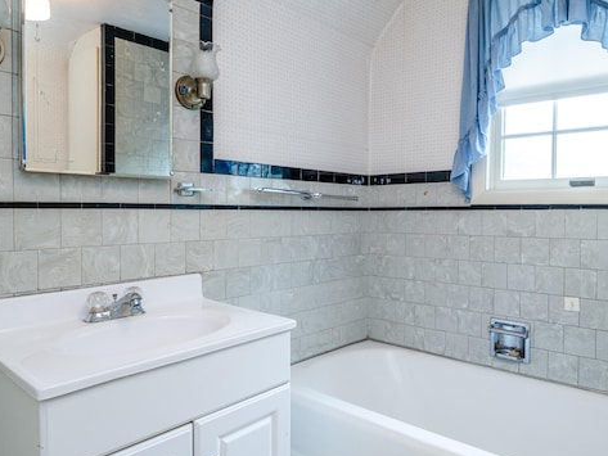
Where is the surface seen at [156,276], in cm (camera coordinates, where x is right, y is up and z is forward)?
(-58, -19, 184)

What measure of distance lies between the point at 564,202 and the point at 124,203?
1.89m

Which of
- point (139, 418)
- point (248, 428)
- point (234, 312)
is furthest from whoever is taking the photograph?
point (234, 312)

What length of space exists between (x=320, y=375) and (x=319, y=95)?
1524 mm

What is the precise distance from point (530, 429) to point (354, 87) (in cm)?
207

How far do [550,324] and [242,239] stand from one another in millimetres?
1517

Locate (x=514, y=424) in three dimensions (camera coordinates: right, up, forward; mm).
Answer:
(1009, -941, 2081)

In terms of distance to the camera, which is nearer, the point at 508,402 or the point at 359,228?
the point at 508,402

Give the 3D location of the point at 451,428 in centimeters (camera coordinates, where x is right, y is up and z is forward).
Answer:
(76, -103, 225)

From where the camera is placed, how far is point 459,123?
7.64 ft

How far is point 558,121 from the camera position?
2128 mm

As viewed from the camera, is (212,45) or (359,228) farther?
(359,228)

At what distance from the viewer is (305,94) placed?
2.47m

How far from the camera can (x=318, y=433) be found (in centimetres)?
180

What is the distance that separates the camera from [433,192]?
2480 mm

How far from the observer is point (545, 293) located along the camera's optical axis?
208 cm

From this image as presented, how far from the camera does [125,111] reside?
5.72 feet

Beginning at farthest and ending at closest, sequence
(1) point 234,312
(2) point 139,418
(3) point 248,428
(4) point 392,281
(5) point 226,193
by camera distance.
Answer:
(4) point 392,281, (5) point 226,193, (1) point 234,312, (3) point 248,428, (2) point 139,418

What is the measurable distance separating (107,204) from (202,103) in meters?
0.57

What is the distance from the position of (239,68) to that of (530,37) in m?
1.36

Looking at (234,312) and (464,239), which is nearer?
(234,312)

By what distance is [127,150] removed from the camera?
5.72 ft

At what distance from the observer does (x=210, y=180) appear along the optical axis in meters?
2.02
